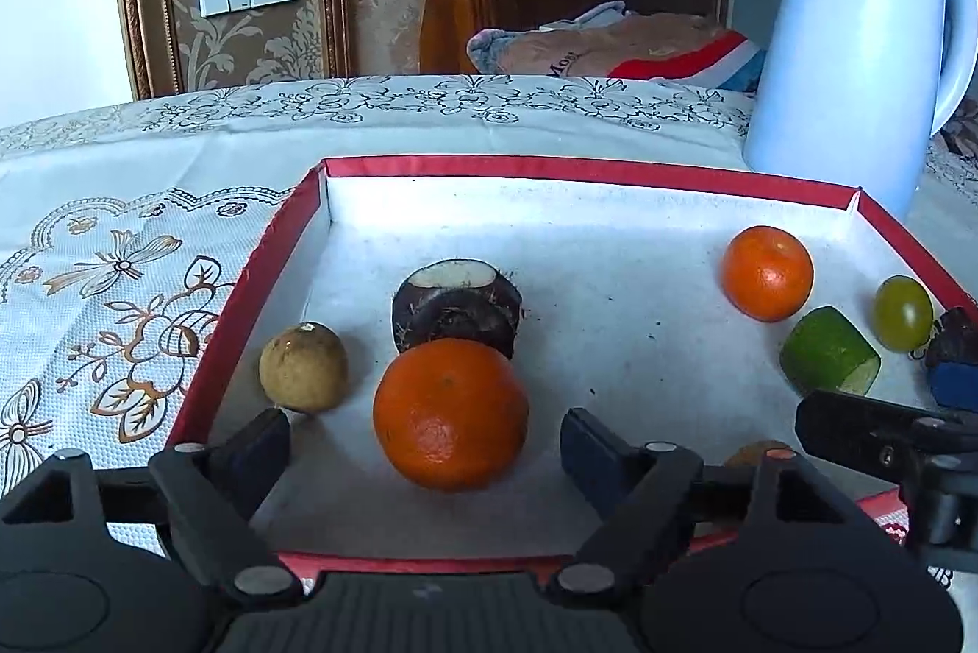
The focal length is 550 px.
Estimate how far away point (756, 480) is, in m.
0.080
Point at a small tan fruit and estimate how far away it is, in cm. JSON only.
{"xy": [303, 362], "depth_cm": 16.2}
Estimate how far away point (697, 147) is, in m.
0.384
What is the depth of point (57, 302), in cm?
22.6
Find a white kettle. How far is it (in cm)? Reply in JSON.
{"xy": [858, 86], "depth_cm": 25.8}
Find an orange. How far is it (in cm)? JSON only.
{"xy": [450, 402], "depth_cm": 13.6}
